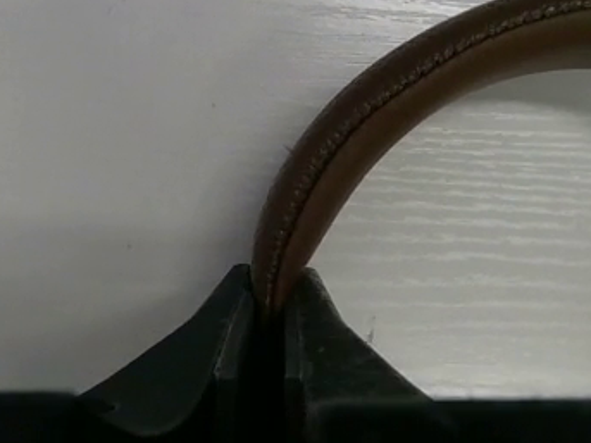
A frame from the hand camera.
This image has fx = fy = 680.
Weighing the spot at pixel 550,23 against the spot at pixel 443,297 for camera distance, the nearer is the spot at pixel 550,23.
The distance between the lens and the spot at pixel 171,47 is 14.7 cm.
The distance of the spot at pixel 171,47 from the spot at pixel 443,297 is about 8.4 cm.
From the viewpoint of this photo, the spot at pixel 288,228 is 11.9 cm away.
